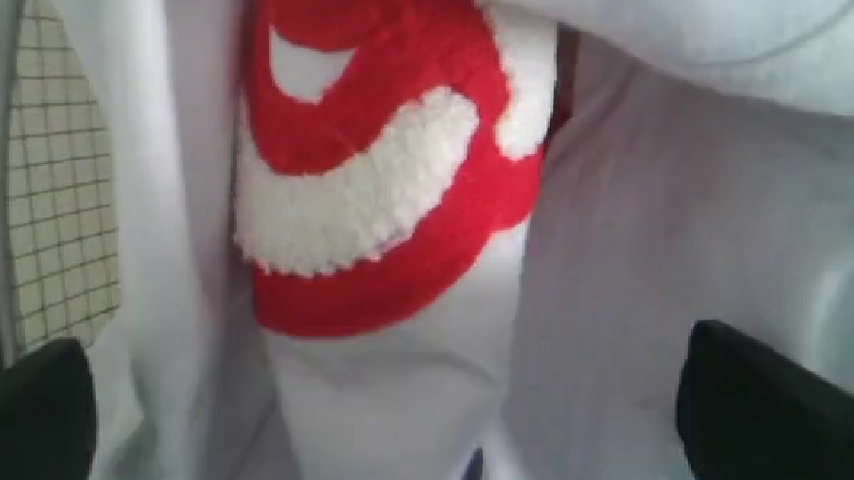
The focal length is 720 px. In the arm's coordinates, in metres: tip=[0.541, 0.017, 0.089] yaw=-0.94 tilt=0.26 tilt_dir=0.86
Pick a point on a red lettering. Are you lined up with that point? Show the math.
Red lettering: at (377, 296)
Where the gripper would land: (382, 380)
Offset right in the picture ≈ -0.001 m
Offset up in the picture ≈ 0.017 m
Picture right, in the arm's axes = (cos(yaw), sin(yaw)) = (cos(-0.94), sin(-0.94)) = (0.590, -0.808)
Picture up, in the arm's axes = (-sin(yaw), cos(yaw)) = (0.808, 0.590)
Move = offset right · picture right + offset up · picture up = -0.001 · (0.590, -0.808) + 0.017 · (0.808, 0.590) = (0.013, 0.011) m
Goal = tip + move = (0.541, 0.017) + (0.013, 0.011) = (0.554, 0.028) m
Distance to move = √(0.013² + 0.011²) = 0.017 m
Lined up (within 0.02 m)? 0.017 < 0.02, so yes
